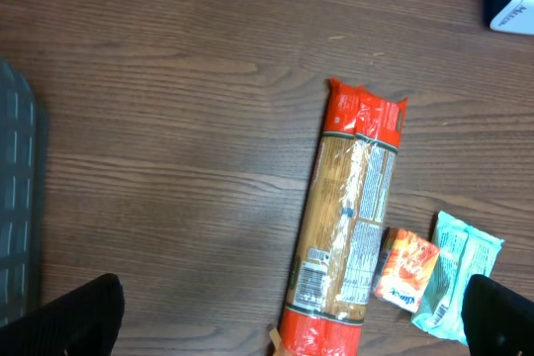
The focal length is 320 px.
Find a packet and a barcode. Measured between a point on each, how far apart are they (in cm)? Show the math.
Packet: pixel (470, 247), depth ~ 34.8 cm
Barcode: pixel (310, 291), depth ~ 31.6 cm
Gap across the image ~ 18.1 cm
Depth gap = 34.8 - 31.6 = 3.2 cm
Distance = sqrt(gap across the image**2 + depth gap**2) = sqrt(18.1**2 + 3.2**2) = 18.4 cm
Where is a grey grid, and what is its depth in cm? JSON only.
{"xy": [2, 99], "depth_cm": 25.1}
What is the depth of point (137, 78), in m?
0.342
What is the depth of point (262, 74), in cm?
36.0
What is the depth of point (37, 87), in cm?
32.8
